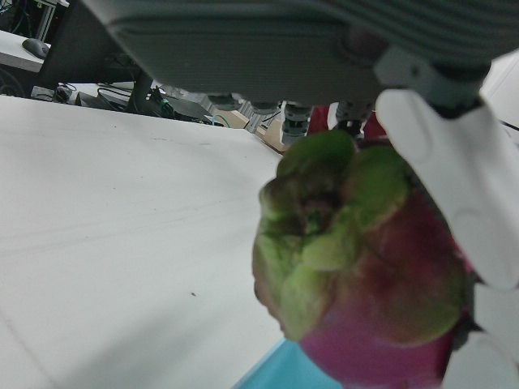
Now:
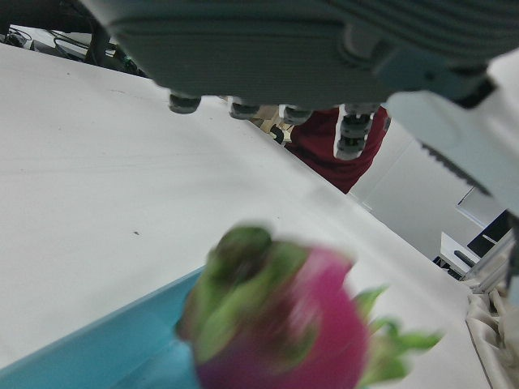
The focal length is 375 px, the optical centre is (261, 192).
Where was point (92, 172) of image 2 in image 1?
[146, 230]
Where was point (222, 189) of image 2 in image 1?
hidden
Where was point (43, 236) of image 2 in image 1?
[112, 307]
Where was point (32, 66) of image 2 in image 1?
[83, 123]
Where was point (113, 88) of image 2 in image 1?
[155, 136]
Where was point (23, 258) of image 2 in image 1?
[98, 334]
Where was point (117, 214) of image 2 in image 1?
[175, 275]
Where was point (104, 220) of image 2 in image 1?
[163, 283]
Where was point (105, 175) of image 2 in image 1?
[158, 233]
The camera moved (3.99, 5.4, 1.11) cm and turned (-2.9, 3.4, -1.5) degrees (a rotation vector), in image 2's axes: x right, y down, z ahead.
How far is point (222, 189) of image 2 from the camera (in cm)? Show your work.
Same point in image 1: hidden, so can't triangulate
Depth ≈ 75.9 cm
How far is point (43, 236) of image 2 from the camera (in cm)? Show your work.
Same point in image 1: (112, 307)
Lens distortion: small
Without the rotation = (112, 307) rotated by (2.9, -3.4, 1.5) degrees = (85, 285)
Parallax in y = 285 − 236 = 49 px
Pixels from centre = 285 − 192 = 93 px
Depth = (focal length × move down − pixels from centre × move ahead) / parallax = (375 × 5.4 − 93 × 1.11) / 49 = (2025 − 103.23) / 49 = 1921.77 / 49 = 39.2 cm
